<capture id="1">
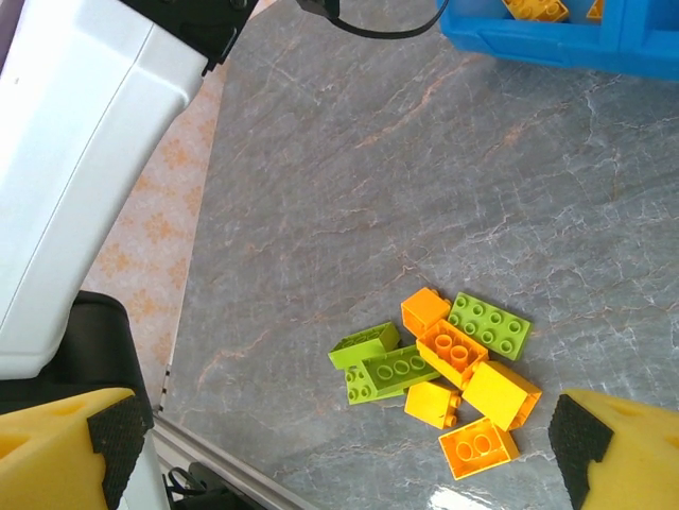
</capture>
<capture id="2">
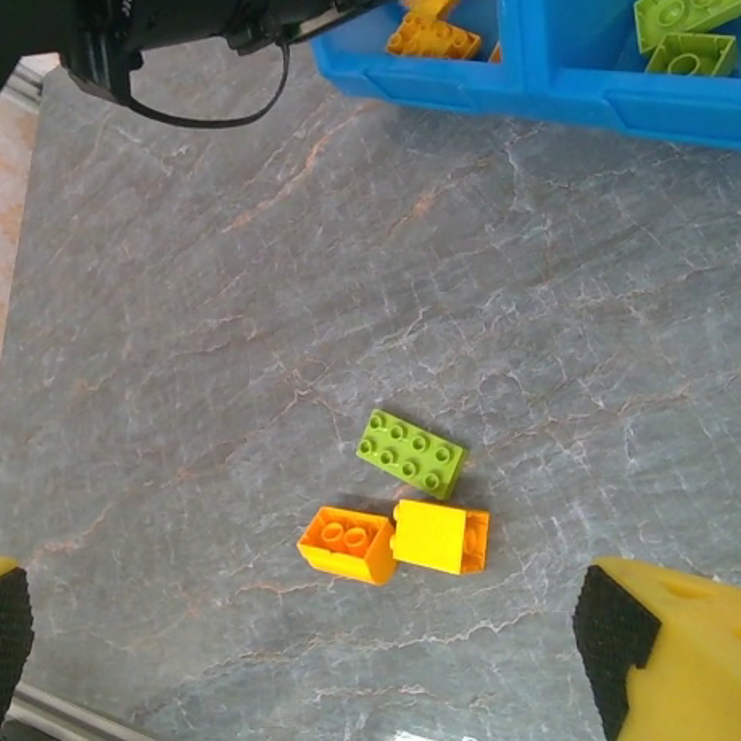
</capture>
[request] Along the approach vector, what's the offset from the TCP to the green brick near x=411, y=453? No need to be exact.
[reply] 23cm
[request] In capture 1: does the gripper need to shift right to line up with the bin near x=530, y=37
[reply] yes
